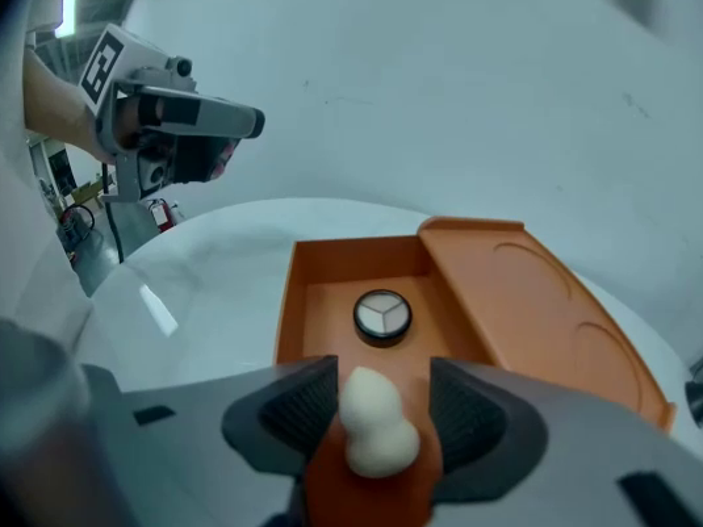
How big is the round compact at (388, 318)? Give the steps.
Physical size ≈ 4.6 cm
Endpoints: (354, 318), (410, 318)
Apparent size = 410 - 354 = 56 px
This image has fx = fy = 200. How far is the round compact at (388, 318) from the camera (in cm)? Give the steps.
Depth = focal length · physical size / apparent size = 200 · 4.6 / 56 = 16.4 cm
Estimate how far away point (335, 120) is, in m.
0.35
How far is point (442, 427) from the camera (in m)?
0.08
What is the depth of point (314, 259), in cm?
18.2
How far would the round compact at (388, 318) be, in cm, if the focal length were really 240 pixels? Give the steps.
Depth = focal length · physical size / apparent size = 240 · 4.6 / 56 = 19.7 cm
